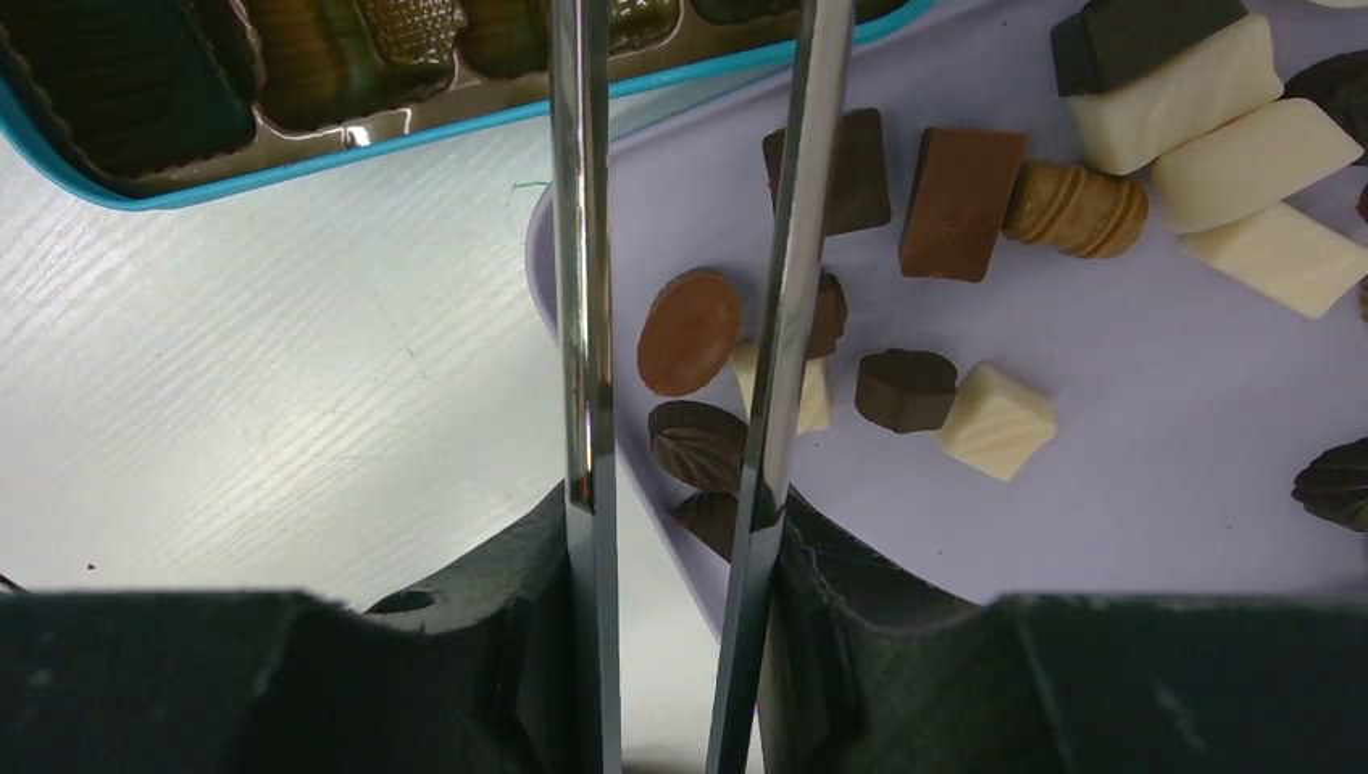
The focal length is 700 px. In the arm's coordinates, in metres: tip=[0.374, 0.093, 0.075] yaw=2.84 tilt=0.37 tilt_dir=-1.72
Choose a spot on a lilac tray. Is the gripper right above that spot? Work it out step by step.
Lilac tray: at (1209, 387)
Where the gripper would land: (685, 366)
Offset right in the image ~ 0.151 m
Offset up in the image ~ -0.010 m
Image right, in the arm's axes = (cos(yaw), sin(yaw)) = (cos(2.84), sin(2.84)) = (-0.955, 0.297)
Image up, in the arm's axes = (-sin(yaw), cos(yaw)) = (-0.297, -0.955)
Move = offset right * image right + offset up * image up = 0.151 * (-0.955, 0.297) + (-0.010) * (-0.297, -0.955) = (-0.141, 0.054) m
Goal = tip + move = (0.374, 0.093) + (-0.141, 0.054) = (0.233, 0.147) m
Distance to move = sqrt((-0.141)**2 + 0.054**2) = 0.151 m
Lined up (within 0.02 m)? 0.151 >= 0.02, so no
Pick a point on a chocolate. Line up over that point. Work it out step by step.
Chocolate: at (971, 157)
Where the gripper would land: (685, 366)
Offset right in the image ~ 0.065 m
Offset up in the image ~ 0.056 m
Image right, in the arm's axes = (cos(yaw), sin(yaw)) = (cos(2.84), sin(2.84)) = (-0.955, 0.297)
Image up, in the arm's axes = (-sin(yaw), cos(yaw)) = (-0.297, -0.955)
Move = offset right * image right + offset up * image up = 0.065 * (-0.955, 0.297) + 0.056 * (-0.297, -0.955) = (-0.079, -0.034) m
Goal = tip + move = (0.374, 0.093) + (-0.079, -0.034) = (0.295, 0.059) m
Distance to move = sqrt((-0.079)**2 + (-0.034)**2) = 0.086 m
Lined up to begin with (within 0.02 m)? 0.086 >= 0.02, so no
